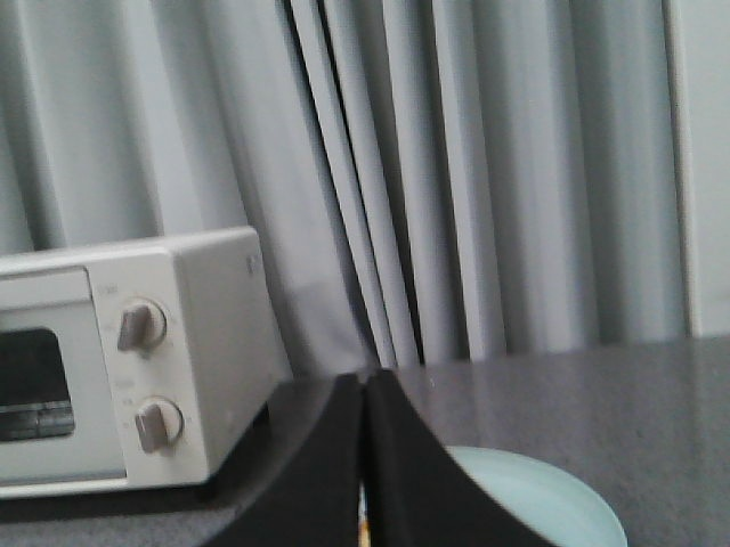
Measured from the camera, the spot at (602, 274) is 27.4 in away.
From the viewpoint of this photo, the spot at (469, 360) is 28.2 in away.
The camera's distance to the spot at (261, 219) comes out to 28.2 in.
